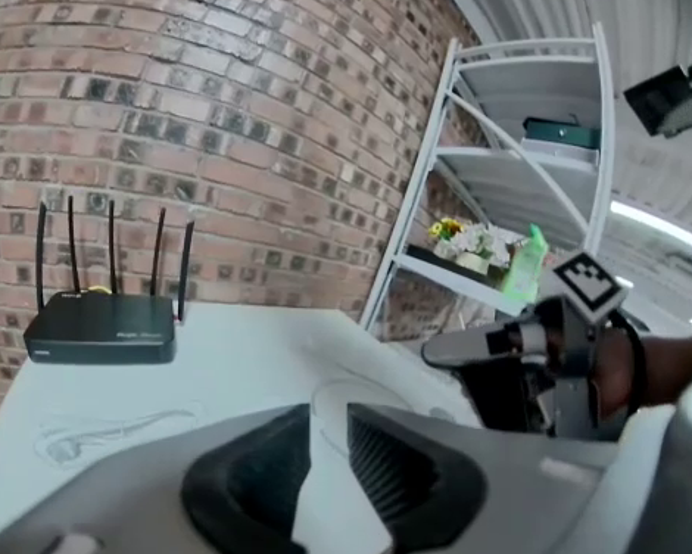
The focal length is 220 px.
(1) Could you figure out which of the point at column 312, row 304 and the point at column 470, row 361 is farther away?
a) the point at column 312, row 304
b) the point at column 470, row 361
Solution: a) the point at column 312, row 304
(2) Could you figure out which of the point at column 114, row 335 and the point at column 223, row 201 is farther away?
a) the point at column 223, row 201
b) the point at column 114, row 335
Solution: a) the point at column 223, row 201
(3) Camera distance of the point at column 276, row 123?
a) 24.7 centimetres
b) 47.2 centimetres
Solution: b) 47.2 centimetres
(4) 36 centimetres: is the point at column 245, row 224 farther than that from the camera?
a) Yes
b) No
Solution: a) Yes
